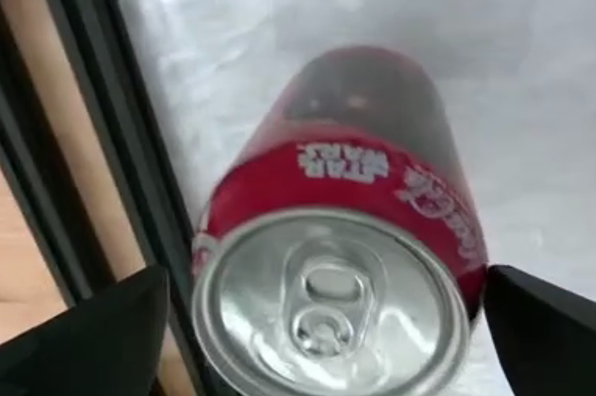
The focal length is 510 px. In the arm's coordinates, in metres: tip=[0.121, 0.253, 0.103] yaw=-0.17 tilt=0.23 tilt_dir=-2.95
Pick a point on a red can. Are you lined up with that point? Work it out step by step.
Red can: at (334, 303)
Going straight down, the gripper lands at: (320, 286)
Gap right in the image ≈ 0.004 m
Gap up in the image ≈ 0.006 m, after correcting for the viewing angle (in raw pixels, the point is below the landing spot)
Image right, in the arm's axes = (cos(yaw), sin(yaw)) = (cos(-0.17), sin(-0.17)) = (0.986, -0.169)
Image up, in the arm's axes = (-sin(yaw), cos(yaw)) = (0.169, 0.986)
Move = gap right * image right + gap up * image up = 0.004 * (0.986, -0.169) + 0.006 * (0.169, 0.986) = (0.005, 0.005) m
Goal = tip + move = (0.121, 0.253) + (0.005, 0.005) = (0.126, 0.258) m
Length of the move = sqrt(0.005^2 + 0.005^2) = 0.007 m
Lined up (within 0.02 m)? 0.007 < 0.02, so yes
